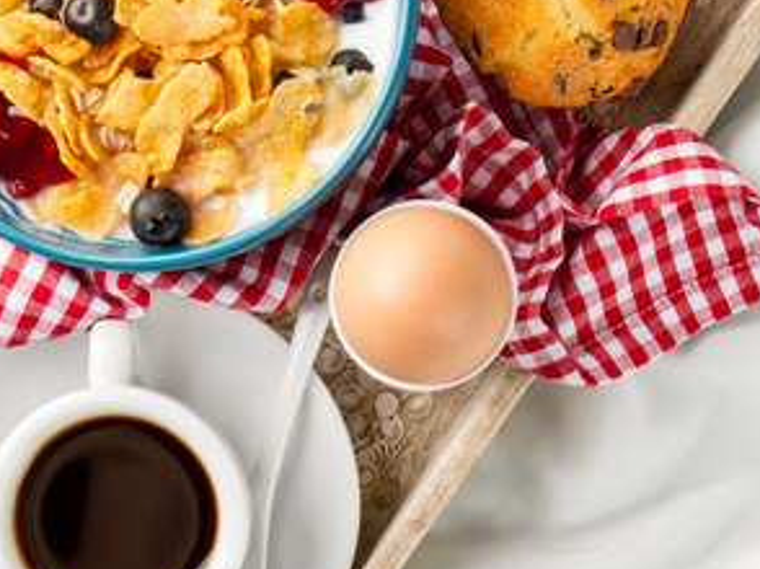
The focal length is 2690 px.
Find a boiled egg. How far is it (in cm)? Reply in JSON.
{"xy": [422, 296], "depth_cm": 68.0}
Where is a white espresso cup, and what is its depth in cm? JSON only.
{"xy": [96, 409], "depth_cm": 70.5}
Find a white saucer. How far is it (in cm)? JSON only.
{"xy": [236, 409], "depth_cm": 73.6}
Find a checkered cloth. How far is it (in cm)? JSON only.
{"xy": [451, 143], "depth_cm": 72.3}
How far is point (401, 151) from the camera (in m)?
0.73
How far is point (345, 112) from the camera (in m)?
0.69
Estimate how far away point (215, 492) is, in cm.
71.8
